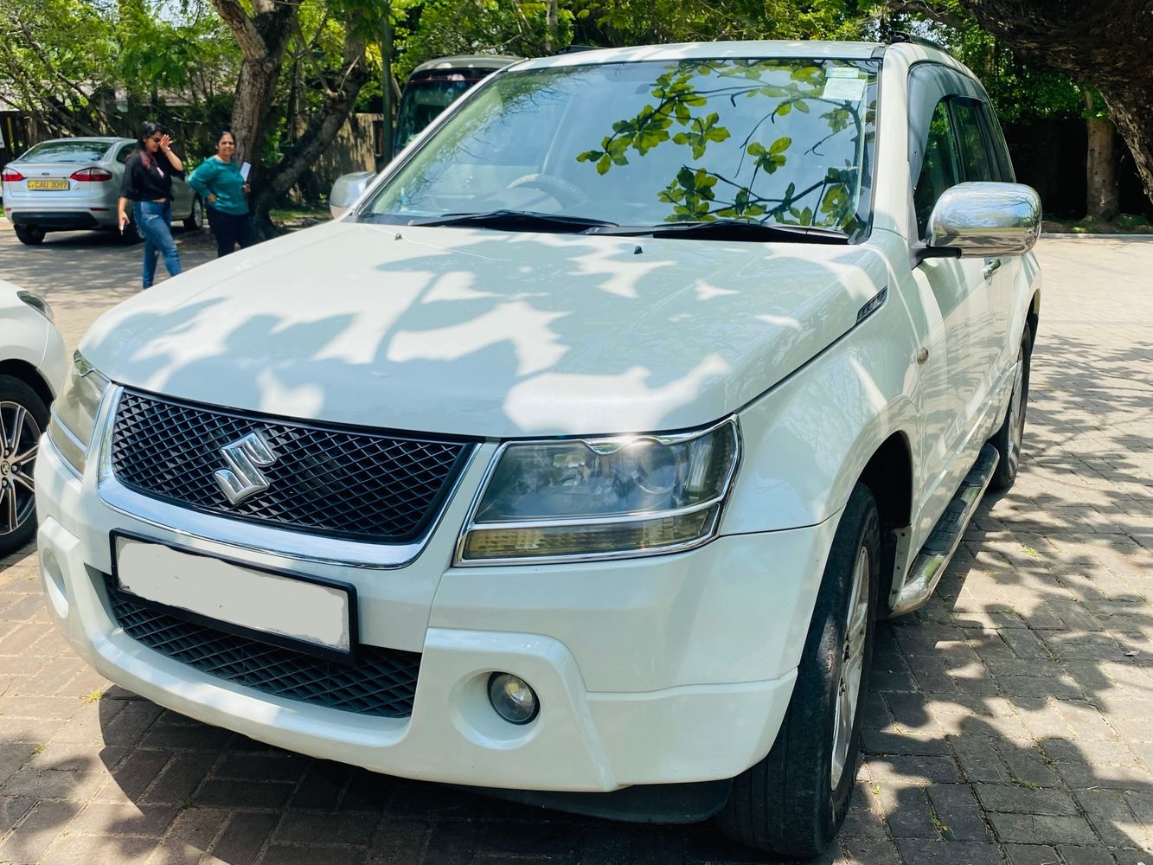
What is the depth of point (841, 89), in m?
3.73
